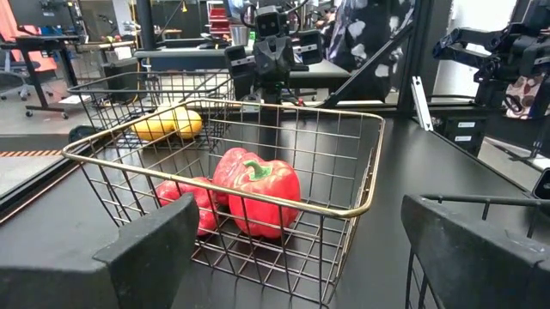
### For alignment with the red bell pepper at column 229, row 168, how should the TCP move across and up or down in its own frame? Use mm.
Move the gripper 69 millimetres left and 74 millimetres down.

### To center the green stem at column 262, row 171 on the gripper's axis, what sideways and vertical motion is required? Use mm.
In the end effector's frame, pointing the fingers straight at the green stem at column 262, row 171 calls for a shift of 28 millimetres left and 65 millimetres down.

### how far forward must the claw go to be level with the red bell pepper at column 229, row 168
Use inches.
Around 8.6 inches forward.

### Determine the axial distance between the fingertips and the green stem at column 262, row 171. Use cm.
Roughly 19.1 centimetres.

